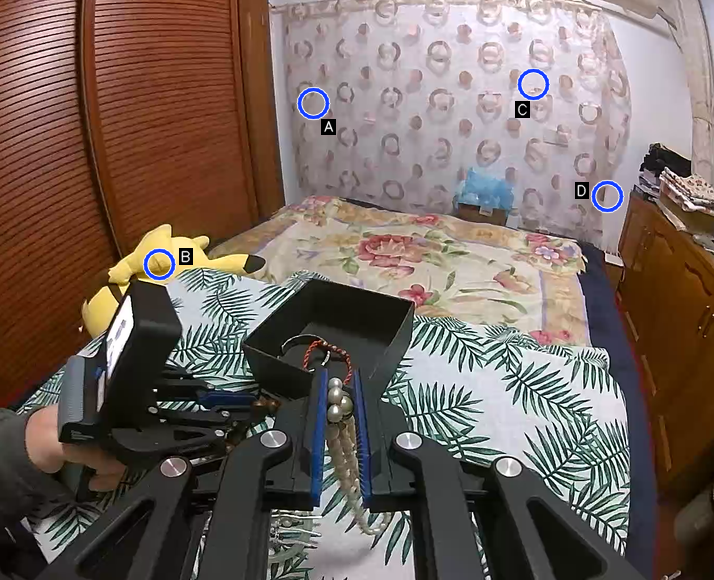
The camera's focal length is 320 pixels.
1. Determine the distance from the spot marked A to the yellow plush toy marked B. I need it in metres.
1.82 meters
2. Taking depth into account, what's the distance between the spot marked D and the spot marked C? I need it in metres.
0.81 meters
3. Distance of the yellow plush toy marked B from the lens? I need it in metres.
0.70 meters
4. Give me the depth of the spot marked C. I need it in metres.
1.40 meters
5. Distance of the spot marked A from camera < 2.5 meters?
Yes
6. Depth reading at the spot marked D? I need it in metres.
1.49 meters
